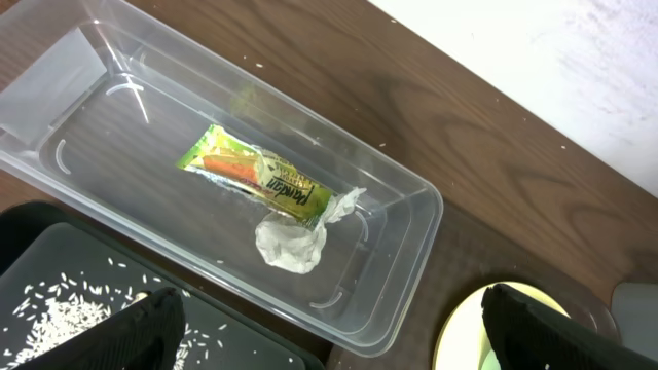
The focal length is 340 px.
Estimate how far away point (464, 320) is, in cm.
33.4
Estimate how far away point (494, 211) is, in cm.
39.2
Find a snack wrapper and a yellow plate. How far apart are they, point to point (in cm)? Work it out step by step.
Snack wrapper: pixel (252, 170), depth ≈ 30.1 cm
Yellow plate: pixel (463, 344), depth ≈ 32.7 cm
Gap across the image ≈ 26.4 cm
Depth gap = 32.7 - 30.1 = 2.6 cm
Total distance = √(gap across the image² + depth gap²) = √(26.4² + 2.6²) = 26.5 cm
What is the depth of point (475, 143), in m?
0.41
